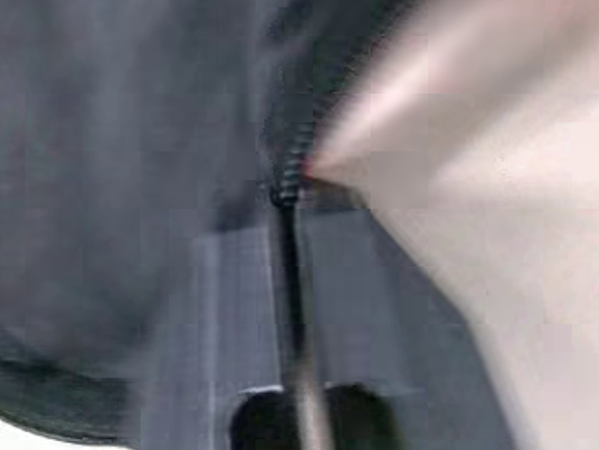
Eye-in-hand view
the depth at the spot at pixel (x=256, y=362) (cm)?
6.6 cm
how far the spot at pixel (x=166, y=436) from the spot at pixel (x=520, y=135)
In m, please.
0.070 m
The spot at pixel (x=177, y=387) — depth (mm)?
65 mm
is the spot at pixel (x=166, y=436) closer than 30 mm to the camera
No
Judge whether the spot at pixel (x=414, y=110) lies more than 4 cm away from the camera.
Yes
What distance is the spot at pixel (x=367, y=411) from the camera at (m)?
0.063 m
